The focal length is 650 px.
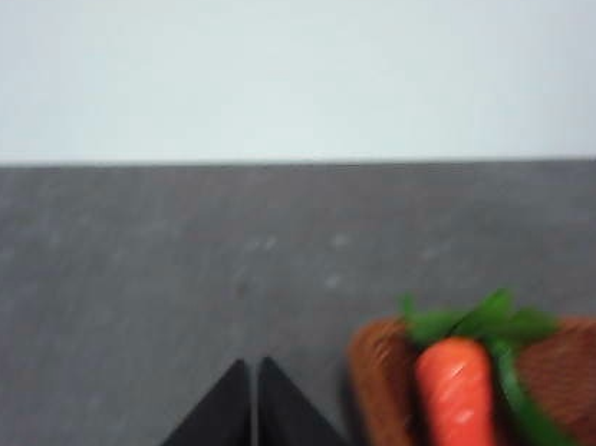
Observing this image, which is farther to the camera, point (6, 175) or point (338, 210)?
point (6, 175)

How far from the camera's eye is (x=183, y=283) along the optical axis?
1.814 feet

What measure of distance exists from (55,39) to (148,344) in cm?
40.4

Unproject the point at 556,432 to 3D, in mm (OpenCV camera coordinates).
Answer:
(139, 113, 363)

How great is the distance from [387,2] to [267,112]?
0.182 m

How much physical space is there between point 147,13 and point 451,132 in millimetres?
391

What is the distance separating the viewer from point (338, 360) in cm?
47.2

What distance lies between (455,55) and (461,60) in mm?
10

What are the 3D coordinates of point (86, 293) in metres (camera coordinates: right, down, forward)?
(-0.175, 0.058, 0.532)

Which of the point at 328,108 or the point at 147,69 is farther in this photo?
the point at 328,108

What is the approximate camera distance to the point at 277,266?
23.00 inches

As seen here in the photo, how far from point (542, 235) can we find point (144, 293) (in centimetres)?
38.7

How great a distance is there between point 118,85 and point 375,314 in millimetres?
414

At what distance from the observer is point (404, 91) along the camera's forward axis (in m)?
0.786

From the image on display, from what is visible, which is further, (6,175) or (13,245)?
(6,175)

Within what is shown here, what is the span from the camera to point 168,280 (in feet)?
1.826

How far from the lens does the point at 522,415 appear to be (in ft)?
1.218

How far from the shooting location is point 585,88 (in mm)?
815

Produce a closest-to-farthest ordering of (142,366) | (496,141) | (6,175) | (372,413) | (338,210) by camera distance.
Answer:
(372,413), (142,366), (338,210), (6,175), (496,141)

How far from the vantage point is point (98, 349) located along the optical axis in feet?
1.546

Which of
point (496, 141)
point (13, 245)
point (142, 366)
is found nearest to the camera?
point (142, 366)

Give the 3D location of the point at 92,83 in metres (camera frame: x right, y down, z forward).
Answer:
(-0.235, -0.159, 0.735)

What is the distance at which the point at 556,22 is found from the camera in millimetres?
770
